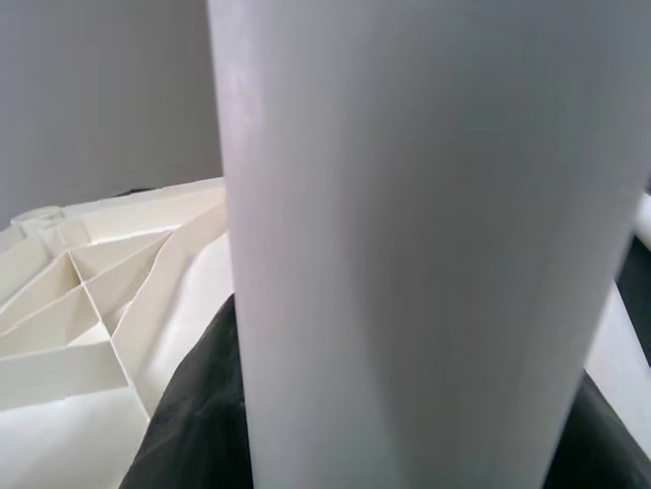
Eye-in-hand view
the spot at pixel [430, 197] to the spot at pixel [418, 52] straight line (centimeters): 1.5
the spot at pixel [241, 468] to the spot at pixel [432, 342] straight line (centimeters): 3.4
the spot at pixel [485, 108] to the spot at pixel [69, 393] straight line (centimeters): 32.2
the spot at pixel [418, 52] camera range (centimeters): 4.1
